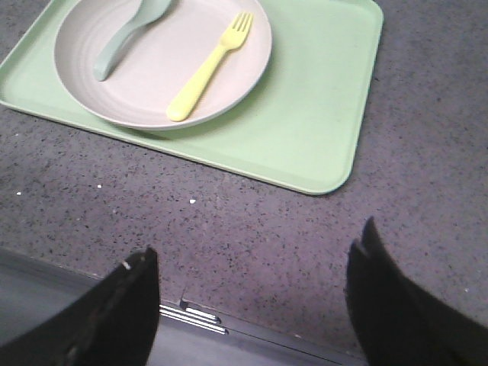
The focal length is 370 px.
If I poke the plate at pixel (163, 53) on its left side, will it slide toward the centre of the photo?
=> Yes
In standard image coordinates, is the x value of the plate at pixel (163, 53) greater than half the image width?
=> No
